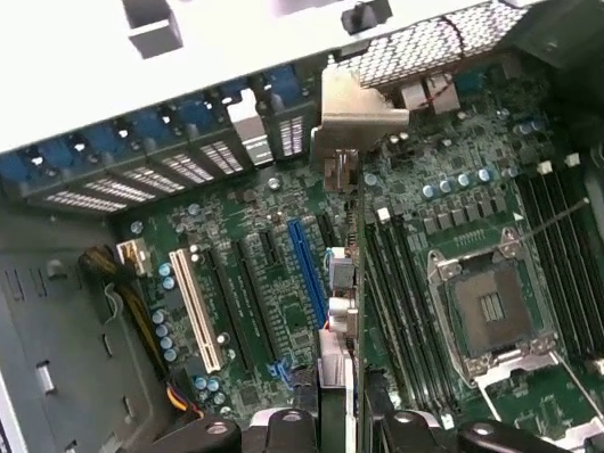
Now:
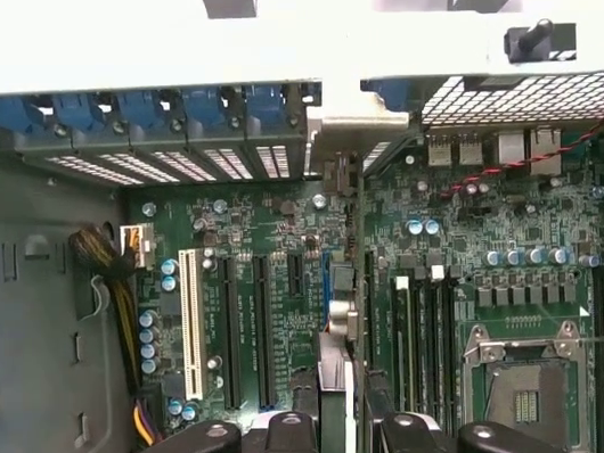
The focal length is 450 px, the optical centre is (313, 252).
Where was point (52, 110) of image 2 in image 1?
[42, 159]
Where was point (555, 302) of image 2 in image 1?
[491, 214]
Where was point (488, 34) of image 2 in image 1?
[328, 20]
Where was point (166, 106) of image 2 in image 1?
[124, 134]
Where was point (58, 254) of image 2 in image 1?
[73, 274]
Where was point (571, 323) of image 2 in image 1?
[510, 228]
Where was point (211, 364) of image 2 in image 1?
[220, 340]
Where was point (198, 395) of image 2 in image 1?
[217, 367]
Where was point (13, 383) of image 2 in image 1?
[65, 371]
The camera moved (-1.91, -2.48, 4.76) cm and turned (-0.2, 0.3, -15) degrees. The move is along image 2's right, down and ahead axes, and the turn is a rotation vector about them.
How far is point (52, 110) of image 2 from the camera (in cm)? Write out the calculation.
Match in image 1: (42, 159)
Lens distortion: small
Without the rotation = (42, 159) rotated by (0.2, -0.3, 15) degrees = (72, 90)
Parallax in x = 72 - 52 = 20 px
Pixels from centre = 72 - 313 = -241 px
Depth = (focal length * move right - pixels from centre * move ahead) / parallax = (450 * (-1.91) - (-241) * 4.76) / 20 = (-859.5 - (-1147.16)) / 20 = 287.66 / 20 = 14.4 cm
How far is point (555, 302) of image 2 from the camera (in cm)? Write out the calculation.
Match in image 1: (491, 214)
Lens distortion: small
Without the rotation = (491, 214) rotated by (0.2, -0.3, 15) degrees = (492, 259)
Parallax in x = 492 - 555 = -63 px
Pixels from centre = 492 - 313 = 179 px
Depth = (focal length * move right - pixels from centre * move ahead) / parallax = (450 * (-1.91) - 179 * 4.76) / (-63) = (-859.5 - 852.04) / (-63) = -1711.54 / (-63) = 27.2 cm
